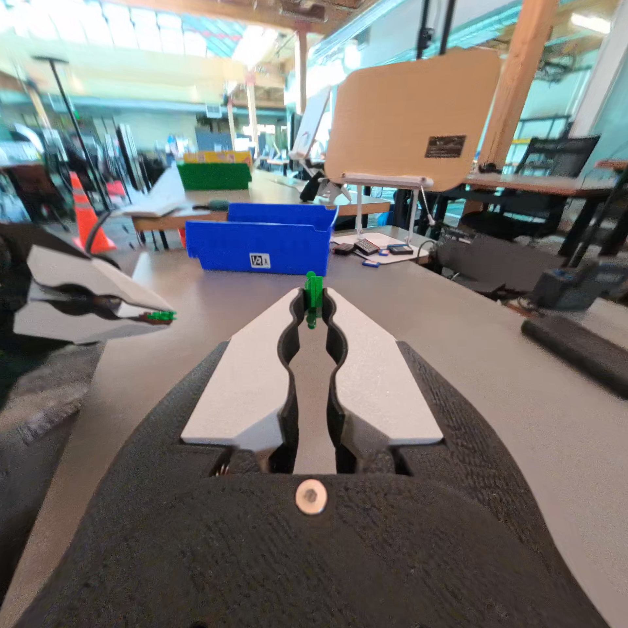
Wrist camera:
The camera is separated from the dark bar at <574, 343> by 32 cm.
The camera sees the blue bin at <258, 243> at a depth of 50 cm.
From where the picture was taken, point <61, 89> is about 337 cm away.
The depth of point <81, 295> is 20 cm.
Going straight from the blue bin at <258, 243> to point <428, 475> covers 50 cm.
The picture puts point <428, 475> at a depth of 6 cm.
Point <290, 243> lies at roughly 50 cm from the camera.
Of point <465, 501> and point <145, 33>, the one nearer the lens is point <465, 501>.
